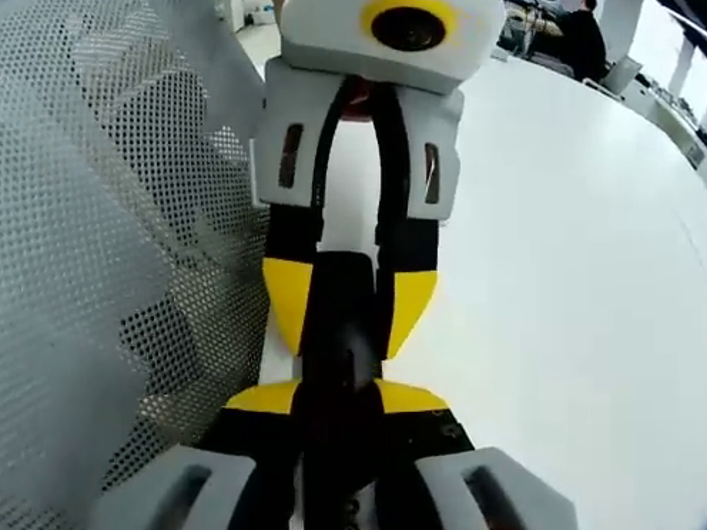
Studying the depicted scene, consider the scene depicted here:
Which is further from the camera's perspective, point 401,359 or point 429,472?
point 401,359

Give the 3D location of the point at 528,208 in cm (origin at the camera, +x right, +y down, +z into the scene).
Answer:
(15.3, -4.7, 22.8)

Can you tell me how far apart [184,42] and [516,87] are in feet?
1.66

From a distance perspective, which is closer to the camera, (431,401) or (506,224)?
(431,401)

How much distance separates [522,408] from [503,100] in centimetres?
40.5

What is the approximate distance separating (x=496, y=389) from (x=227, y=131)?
0.795 ft

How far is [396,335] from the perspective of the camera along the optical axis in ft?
0.45

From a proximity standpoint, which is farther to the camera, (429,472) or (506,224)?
(506,224)

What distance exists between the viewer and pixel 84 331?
98 mm

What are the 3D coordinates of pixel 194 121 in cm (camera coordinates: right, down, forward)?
(-10.1, -9.1, 15.7)

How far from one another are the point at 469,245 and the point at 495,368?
0.287ft

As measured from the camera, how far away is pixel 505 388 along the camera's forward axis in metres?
0.15

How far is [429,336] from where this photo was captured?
16.5 centimetres

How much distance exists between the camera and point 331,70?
0.10 meters

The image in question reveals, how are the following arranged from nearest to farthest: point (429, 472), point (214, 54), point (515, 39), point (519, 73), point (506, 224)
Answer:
1. point (429, 472)
2. point (214, 54)
3. point (506, 224)
4. point (519, 73)
5. point (515, 39)

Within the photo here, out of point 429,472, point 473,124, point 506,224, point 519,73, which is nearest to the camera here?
point 429,472

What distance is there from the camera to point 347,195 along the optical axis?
0.718 ft

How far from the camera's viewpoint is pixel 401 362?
0.16 metres

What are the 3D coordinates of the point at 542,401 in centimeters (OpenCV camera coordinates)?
(11.5, 8.4, 14.2)

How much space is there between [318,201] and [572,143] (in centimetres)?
39.8

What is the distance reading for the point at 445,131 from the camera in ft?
0.39

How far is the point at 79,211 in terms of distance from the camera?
0.310 feet

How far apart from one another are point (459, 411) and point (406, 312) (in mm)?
67
